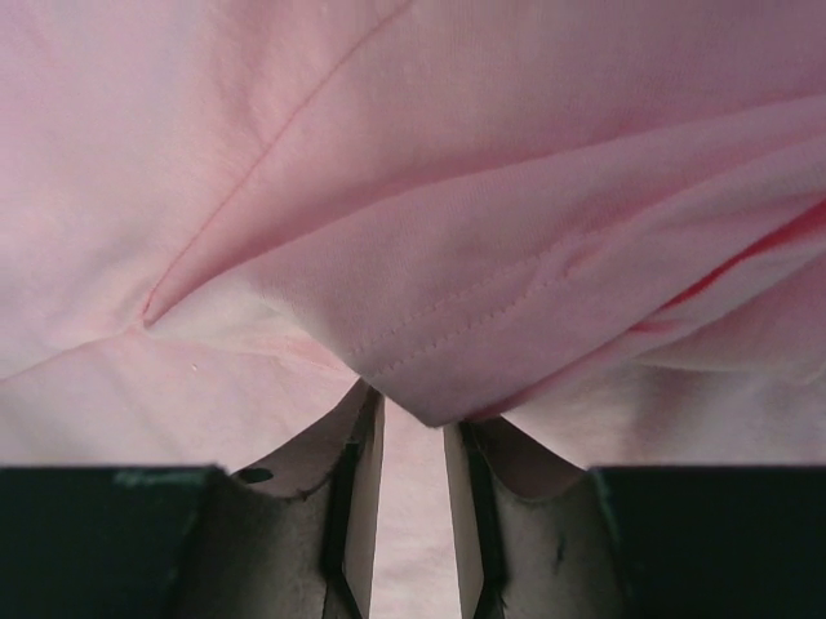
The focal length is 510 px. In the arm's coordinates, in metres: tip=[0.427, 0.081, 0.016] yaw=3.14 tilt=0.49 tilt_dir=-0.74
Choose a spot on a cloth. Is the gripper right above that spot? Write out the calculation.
Cloth: at (537, 212)
Spot straight below the gripper: (414, 376)
Gap right in the image ≈ 0.033 m
Gap up in the image ≈ 0.061 m
Image right, in the arm's axes = (cos(yaw), sin(yaw)) = (cos(3.14), sin(3.14)) = (-1.000, 0.002)
Image up, in the arm's axes = (-sin(yaw), cos(yaw)) = (-0.002, -1.000)
Move = gap right × image right + gap up × image up = 0.033 × (-1.000, 0.002) + 0.061 × (-0.002, -1.000) = (-0.033, -0.061) m
New position = tip + move = (0.427, 0.081) + (-0.033, -0.061) = (0.394, 0.020) m
Distance to move = √((-0.033)² + (-0.061)²) = 0.069 m
Lined up (within 0.02 m)? 0.069 ≥ 0.02, so no
